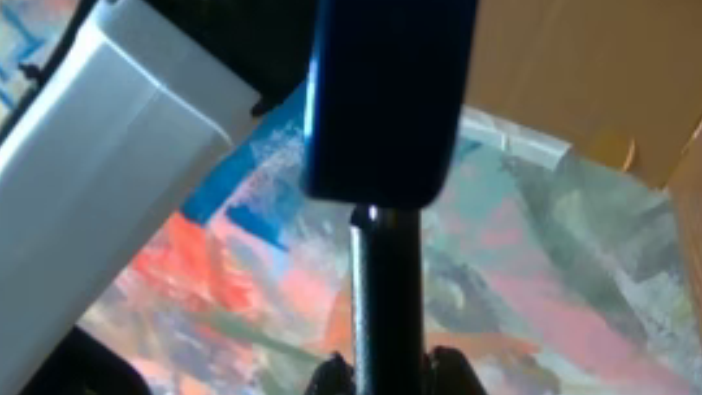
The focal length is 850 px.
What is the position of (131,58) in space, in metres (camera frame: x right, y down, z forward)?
(-0.056, -0.036, 0.215)

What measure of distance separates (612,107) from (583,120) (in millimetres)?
31

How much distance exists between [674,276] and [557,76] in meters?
0.284

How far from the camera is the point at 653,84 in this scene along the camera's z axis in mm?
784

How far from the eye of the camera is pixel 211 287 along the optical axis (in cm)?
108.5

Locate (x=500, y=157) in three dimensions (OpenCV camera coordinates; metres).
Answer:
(0.156, -0.043, 0.877)

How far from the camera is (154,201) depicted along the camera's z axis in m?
0.239

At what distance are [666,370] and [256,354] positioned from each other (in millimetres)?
515

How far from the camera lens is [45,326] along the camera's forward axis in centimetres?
27.1

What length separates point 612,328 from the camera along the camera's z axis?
38.76 inches

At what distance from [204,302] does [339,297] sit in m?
0.180

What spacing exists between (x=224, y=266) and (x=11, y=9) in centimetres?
39.0

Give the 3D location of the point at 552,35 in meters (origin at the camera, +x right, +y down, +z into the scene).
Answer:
(0.188, -0.152, 0.772)

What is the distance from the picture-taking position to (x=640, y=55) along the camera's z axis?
768 millimetres

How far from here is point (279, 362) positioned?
3.760ft

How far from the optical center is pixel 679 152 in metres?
0.819

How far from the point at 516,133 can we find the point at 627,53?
0.140m

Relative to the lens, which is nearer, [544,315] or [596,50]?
[596,50]

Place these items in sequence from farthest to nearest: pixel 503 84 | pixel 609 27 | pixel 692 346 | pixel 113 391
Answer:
pixel 692 346
pixel 503 84
pixel 609 27
pixel 113 391

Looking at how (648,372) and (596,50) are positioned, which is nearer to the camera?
(596,50)

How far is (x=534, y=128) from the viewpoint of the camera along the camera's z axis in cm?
83.7

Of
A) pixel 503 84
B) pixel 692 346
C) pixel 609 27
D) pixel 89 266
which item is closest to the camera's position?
pixel 89 266

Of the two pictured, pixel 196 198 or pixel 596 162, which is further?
pixel 196 198
